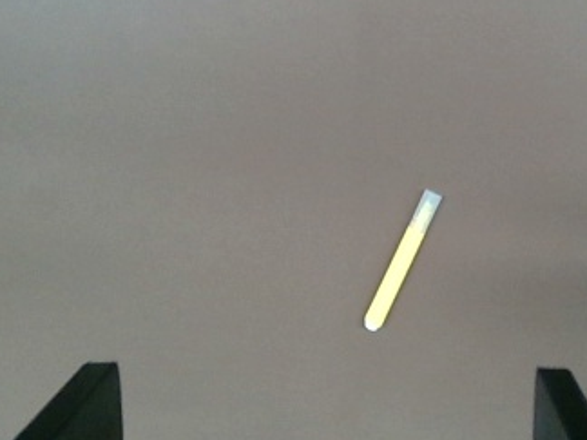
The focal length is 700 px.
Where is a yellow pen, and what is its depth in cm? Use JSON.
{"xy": [399, 261], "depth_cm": 59.6}
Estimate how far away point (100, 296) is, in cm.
60.6
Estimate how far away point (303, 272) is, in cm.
60.2
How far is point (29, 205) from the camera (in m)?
0.596
